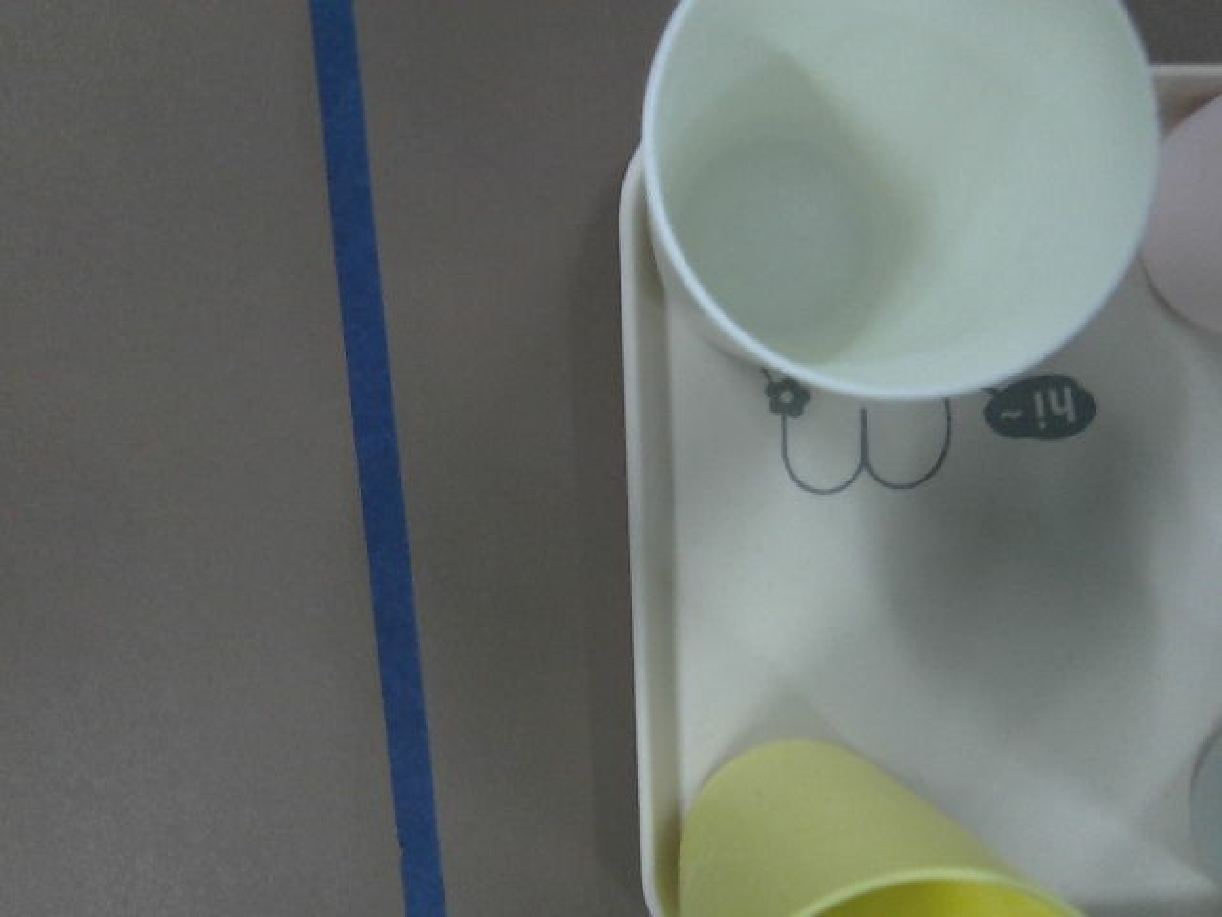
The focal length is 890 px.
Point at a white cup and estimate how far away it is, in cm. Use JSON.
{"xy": [898, 190], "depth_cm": 20.0}
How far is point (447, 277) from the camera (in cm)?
20.9
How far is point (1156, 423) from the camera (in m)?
0.22
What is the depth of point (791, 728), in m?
0.22
